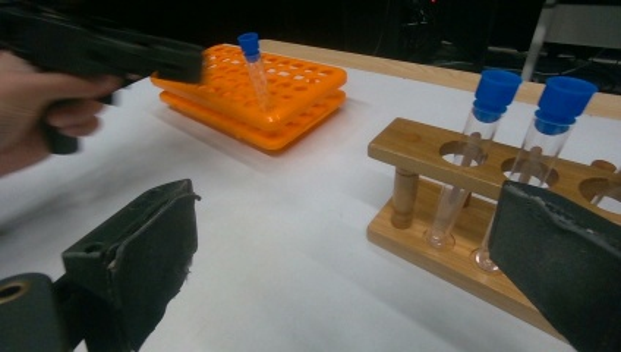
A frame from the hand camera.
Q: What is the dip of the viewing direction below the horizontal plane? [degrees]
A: 40°
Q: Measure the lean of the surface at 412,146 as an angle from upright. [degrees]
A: 89°
